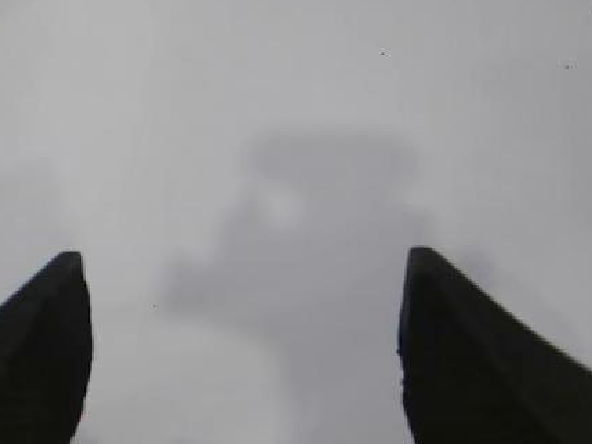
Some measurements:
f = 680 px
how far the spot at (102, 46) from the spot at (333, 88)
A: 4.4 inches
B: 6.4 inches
B: 6.4 inches
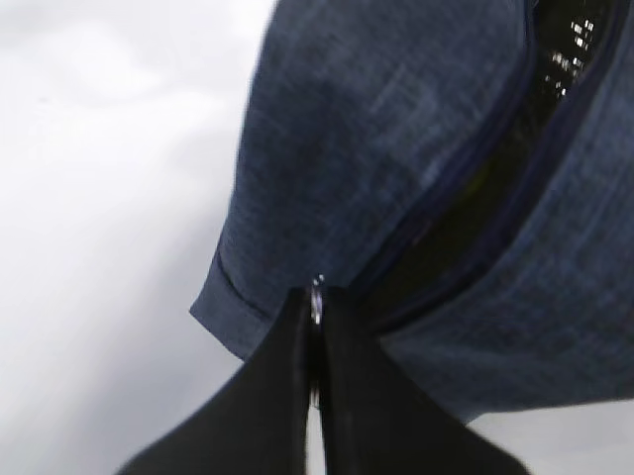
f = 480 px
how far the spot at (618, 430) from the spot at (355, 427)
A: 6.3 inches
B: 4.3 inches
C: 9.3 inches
C: 9.3 inches
